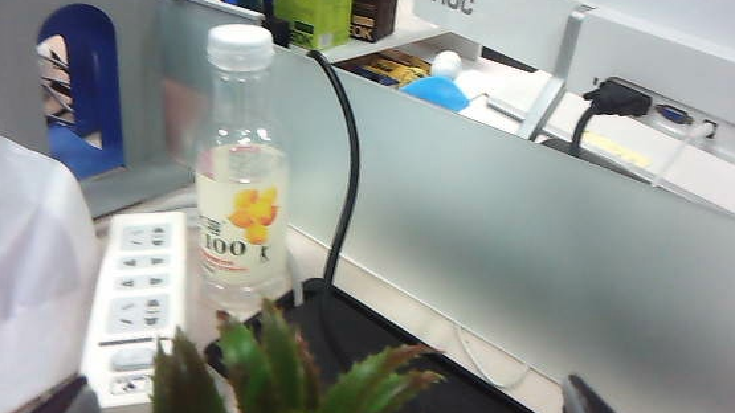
- Give me the side offset to the power strip @ 141,295, measured from the fingertips. I need it in inches.
- left: 6.0 inches
- Distance of the power strip @ 141,295 from the lens, in inches?
- 15.3 inches
